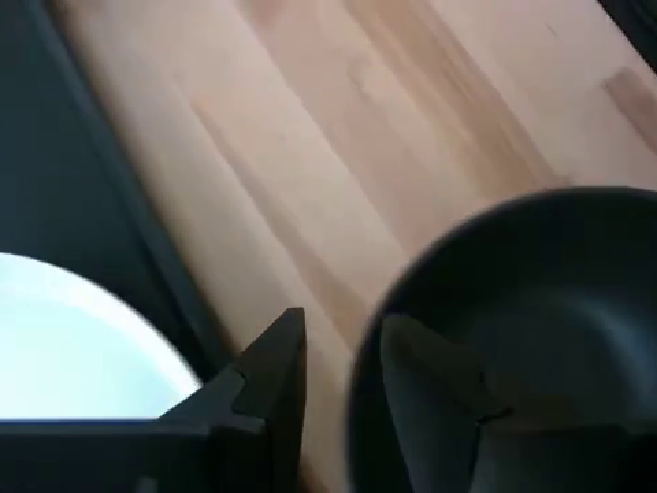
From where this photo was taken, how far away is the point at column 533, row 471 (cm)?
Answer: Estimated at 4.8 centimetres.
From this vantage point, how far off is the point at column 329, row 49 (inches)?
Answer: 10.3 inches.
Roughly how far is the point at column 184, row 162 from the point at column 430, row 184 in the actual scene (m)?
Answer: Somewhere around 0.140 metres.
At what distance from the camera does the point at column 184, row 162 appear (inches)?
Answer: I'd say 9.9 inches.
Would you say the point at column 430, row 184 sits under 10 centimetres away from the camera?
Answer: no
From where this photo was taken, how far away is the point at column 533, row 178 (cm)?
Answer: About 24.9 centimetres from the camera.
